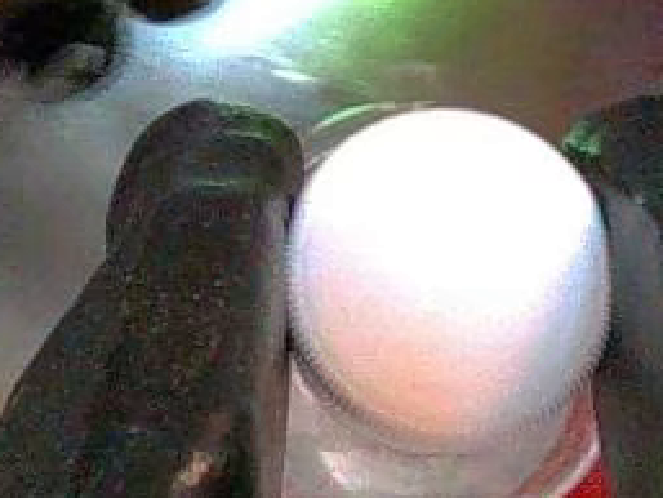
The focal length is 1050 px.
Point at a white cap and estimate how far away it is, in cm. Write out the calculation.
Location: (447, 236)
Opposite edges: (448, 109), (448, 450)
Size in the image = 450 - 109 = 341 px
Physical size: about 2.8 cm
Depth = focal length * physical size / size in the image = 1050 * 2.8 / 341 = 8.6 cm
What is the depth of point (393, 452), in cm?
9.4
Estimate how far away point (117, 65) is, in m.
0.425
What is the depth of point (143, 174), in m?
0.086
